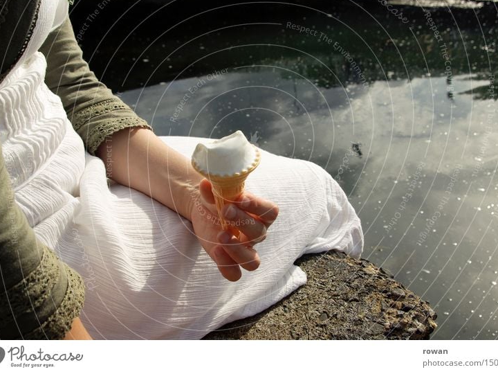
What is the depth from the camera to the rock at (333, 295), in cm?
73.0
